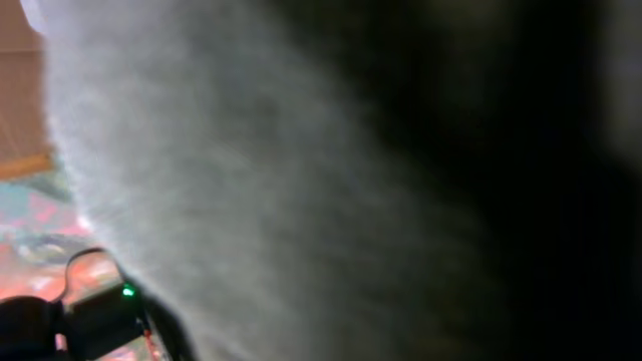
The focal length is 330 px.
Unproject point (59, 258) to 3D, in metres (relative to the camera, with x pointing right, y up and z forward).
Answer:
(-0.683, -0.210, 0.852)

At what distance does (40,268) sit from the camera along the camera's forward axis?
0.835m

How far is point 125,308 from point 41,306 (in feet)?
0.241

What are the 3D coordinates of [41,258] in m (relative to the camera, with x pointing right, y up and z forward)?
(-0.709, -0.203, 0.826)

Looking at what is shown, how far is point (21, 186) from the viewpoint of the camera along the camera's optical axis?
2.416 feet

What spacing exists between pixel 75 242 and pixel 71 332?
680 mm

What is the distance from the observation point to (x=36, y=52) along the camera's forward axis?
0.643 meters

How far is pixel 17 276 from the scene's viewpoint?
81.1 cm

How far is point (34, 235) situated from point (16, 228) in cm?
4.0

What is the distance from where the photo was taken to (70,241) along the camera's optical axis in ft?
2.795

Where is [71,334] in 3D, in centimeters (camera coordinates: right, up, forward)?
(-23.9, -15.1, 31.3)

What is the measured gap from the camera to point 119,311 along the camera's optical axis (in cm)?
33.7

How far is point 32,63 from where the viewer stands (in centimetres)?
64.7

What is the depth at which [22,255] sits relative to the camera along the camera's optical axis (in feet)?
2.621

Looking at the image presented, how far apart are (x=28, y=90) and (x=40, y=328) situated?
1.931ft

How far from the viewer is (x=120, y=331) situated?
1.084 ft
